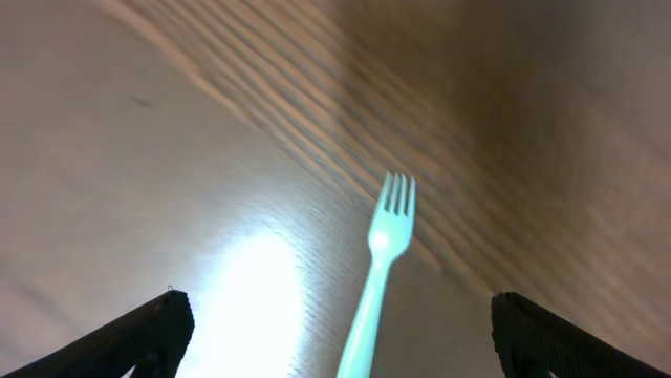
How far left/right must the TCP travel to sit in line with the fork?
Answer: 3.4 cm to the right
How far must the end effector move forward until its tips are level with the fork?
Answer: 11.4 cm
